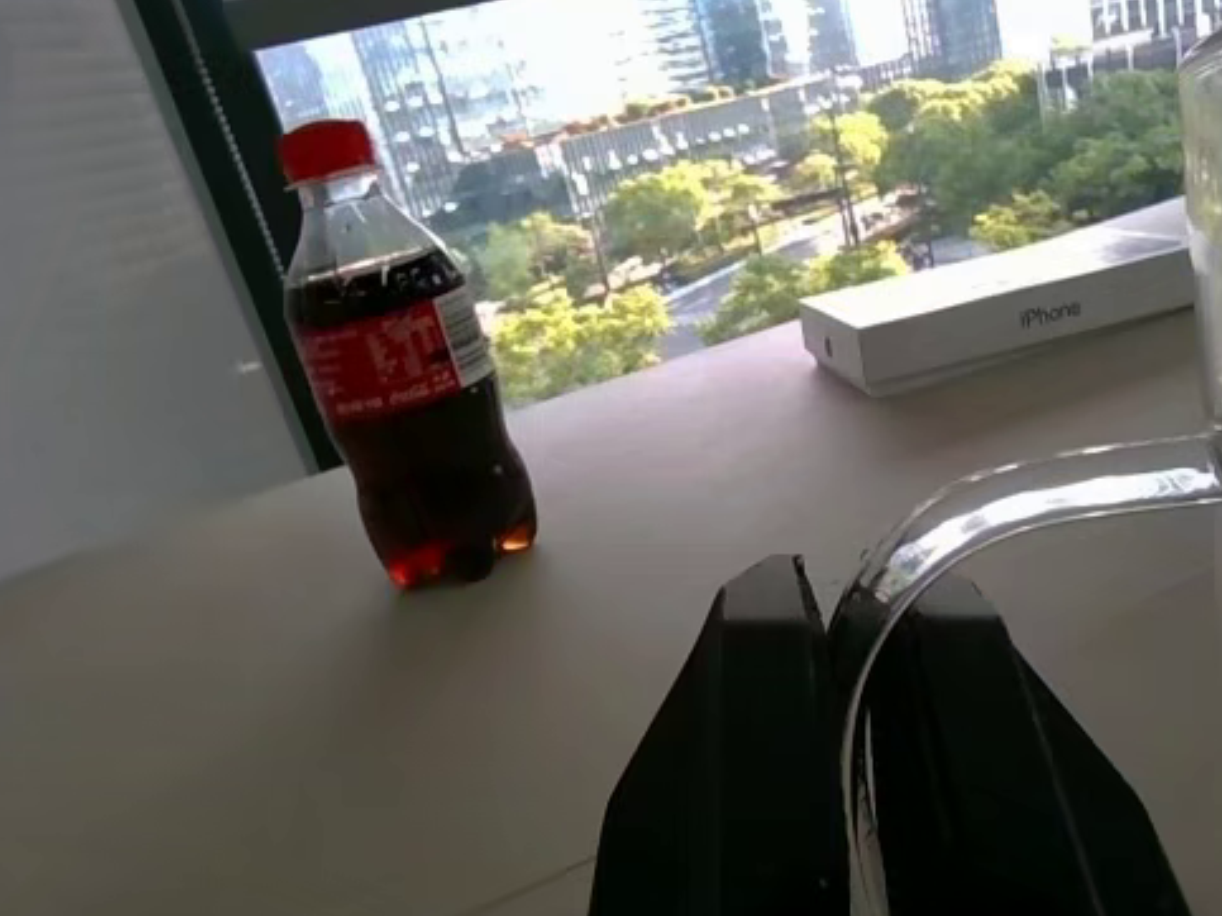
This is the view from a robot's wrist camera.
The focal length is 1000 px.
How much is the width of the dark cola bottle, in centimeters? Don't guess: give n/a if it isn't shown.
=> 5.7 cm
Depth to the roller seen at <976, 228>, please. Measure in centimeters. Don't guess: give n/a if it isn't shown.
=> n/a
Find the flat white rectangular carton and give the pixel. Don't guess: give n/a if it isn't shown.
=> <1013, 312>
